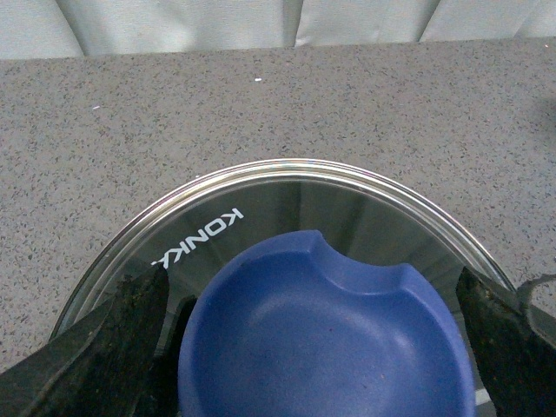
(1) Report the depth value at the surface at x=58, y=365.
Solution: It's about 0.063 metres away.
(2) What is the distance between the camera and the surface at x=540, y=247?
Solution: The camera is 0.234 metres from the surface at x=540, y=247.
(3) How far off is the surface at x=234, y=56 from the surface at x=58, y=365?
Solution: Close to 0.306 metres.
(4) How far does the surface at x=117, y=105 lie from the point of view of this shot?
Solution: Roughly 0.282 metres.
